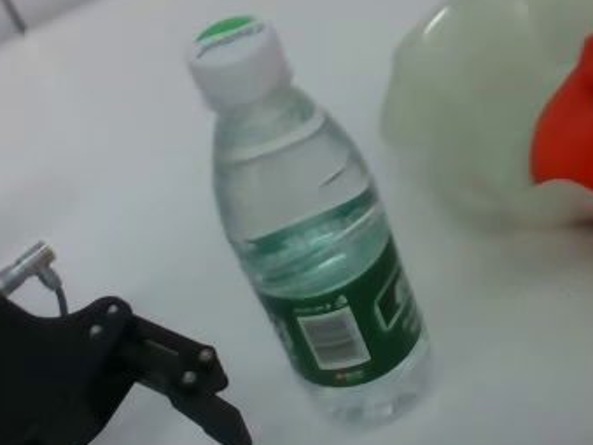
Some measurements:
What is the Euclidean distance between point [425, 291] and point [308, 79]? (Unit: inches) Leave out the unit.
9
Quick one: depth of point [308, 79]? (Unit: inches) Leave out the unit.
27
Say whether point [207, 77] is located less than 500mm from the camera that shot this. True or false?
true
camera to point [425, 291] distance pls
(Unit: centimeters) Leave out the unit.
49
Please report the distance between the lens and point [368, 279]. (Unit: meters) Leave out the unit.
0.40
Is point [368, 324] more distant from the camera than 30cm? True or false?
true
